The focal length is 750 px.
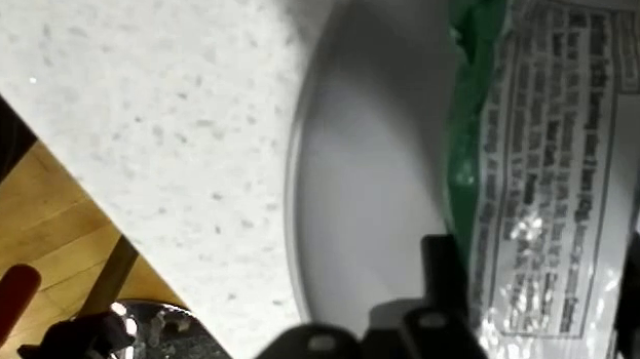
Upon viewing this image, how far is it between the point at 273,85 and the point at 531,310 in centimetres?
8.0

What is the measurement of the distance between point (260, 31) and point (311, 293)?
6.7 cm

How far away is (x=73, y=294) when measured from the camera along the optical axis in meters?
1.404

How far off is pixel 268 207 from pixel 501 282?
7.6cm

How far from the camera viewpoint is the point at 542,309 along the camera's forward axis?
0.460ft

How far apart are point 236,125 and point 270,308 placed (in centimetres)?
5.8

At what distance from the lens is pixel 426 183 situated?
0.183 meters

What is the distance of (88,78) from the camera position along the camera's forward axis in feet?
0.600

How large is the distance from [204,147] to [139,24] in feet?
0.109

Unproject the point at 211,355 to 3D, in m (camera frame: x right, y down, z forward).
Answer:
(-0.208, 0.341, 1.468)

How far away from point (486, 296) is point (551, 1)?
5.6 centimetres

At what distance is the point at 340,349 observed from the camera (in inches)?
4.66

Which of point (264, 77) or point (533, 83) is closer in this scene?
point (533, 83)

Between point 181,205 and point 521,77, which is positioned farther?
point 181,205

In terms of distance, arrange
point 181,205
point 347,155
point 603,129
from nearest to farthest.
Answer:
1. point 603,129
2. point 347,155
3. point 181,205

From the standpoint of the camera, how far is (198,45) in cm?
17.6

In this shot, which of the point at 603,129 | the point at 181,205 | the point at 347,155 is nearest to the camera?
the point at 603,129

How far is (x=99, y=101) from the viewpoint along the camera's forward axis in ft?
0.608

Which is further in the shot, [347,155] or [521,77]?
[347,155]

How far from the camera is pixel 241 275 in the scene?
21.0 cm

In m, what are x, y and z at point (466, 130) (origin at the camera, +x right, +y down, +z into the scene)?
(0.027, -0.009, 0.137)

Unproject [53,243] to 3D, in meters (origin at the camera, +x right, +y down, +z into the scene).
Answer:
(-0.458, 0.112, 1.353)

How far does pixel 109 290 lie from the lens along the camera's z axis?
42.9 centimetres
